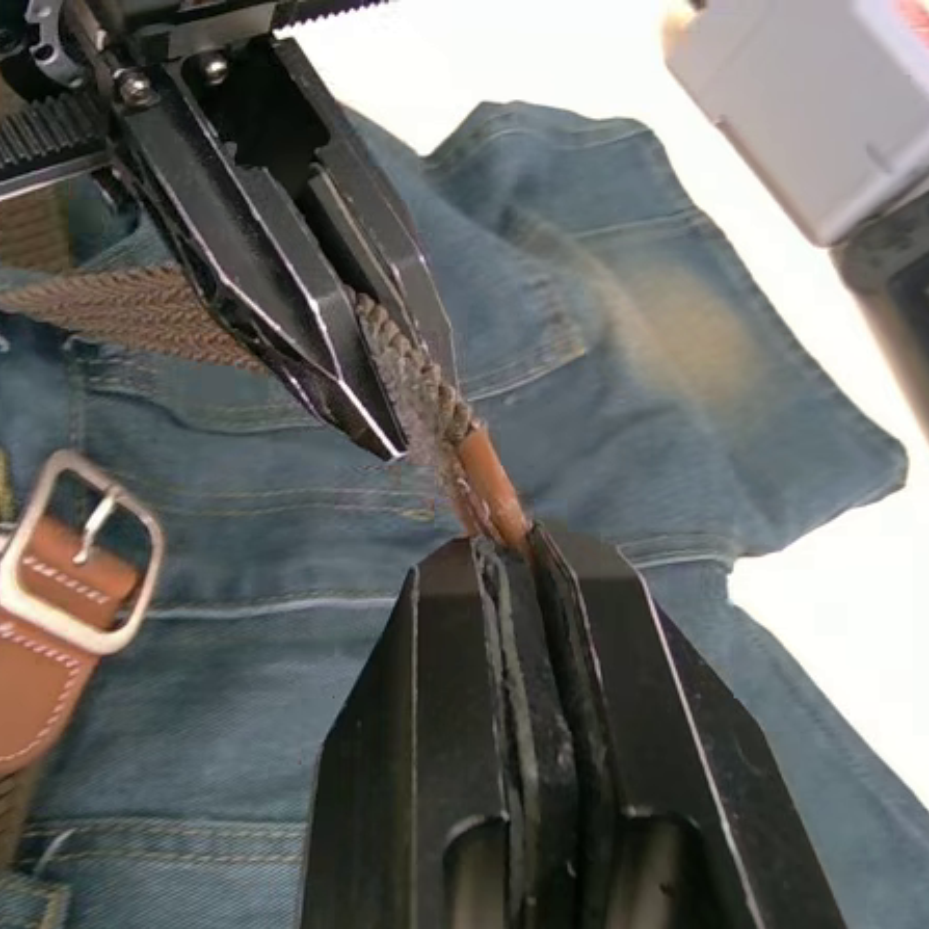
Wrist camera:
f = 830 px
Measured across, the silver buckle comes to 37 millimetres.
Along the camera's viewing axis, the silver buckle is 190 millimetres out.
